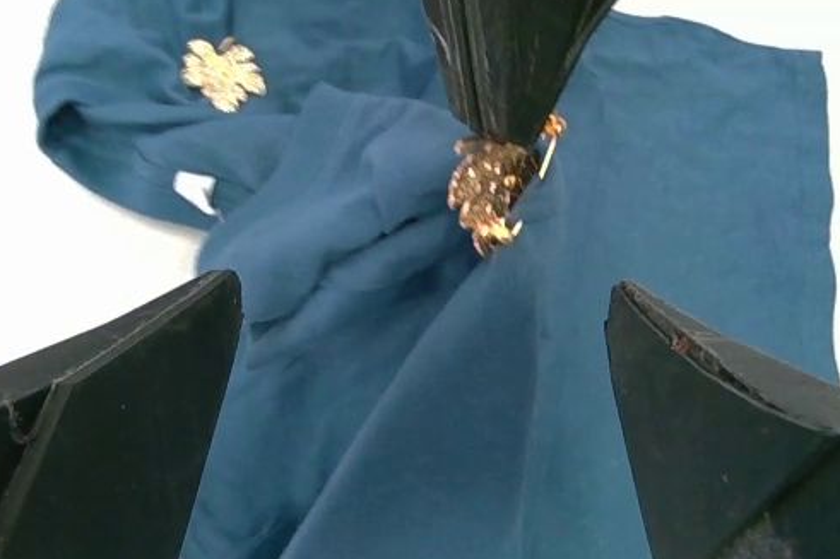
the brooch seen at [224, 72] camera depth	0.34m
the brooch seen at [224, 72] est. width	0.04m
